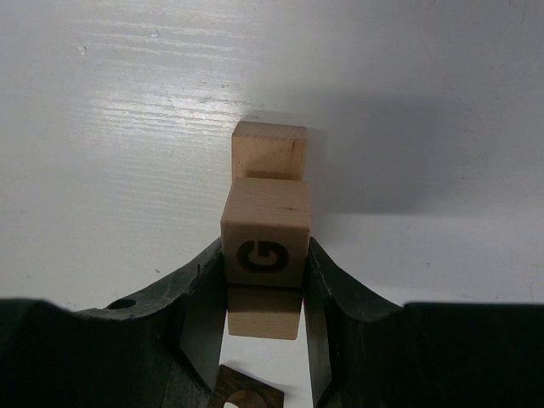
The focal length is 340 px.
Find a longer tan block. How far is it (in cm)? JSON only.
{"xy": [265, 221], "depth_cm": 11.1}
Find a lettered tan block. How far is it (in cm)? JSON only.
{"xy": [261, 310], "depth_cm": 13.3}
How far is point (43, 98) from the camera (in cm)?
14.2
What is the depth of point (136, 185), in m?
0.163
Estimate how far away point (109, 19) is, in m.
0.123
